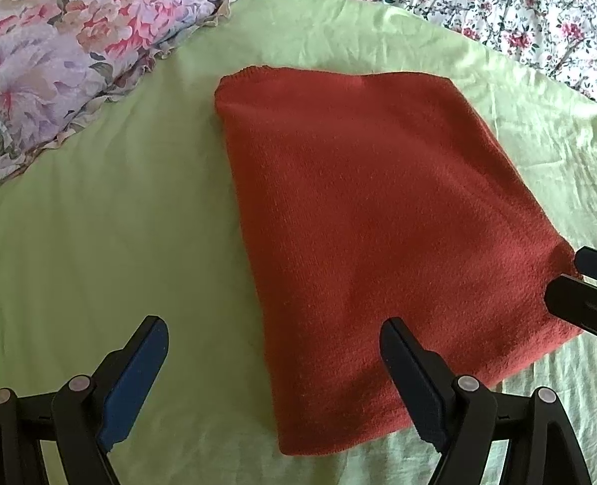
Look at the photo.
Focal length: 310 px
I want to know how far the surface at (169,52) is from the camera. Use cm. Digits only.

32.1

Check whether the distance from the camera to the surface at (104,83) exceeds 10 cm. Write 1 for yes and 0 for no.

1

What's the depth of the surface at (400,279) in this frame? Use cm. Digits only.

16.7

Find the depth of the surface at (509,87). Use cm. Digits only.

33.5

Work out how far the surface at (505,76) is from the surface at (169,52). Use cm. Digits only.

48.6

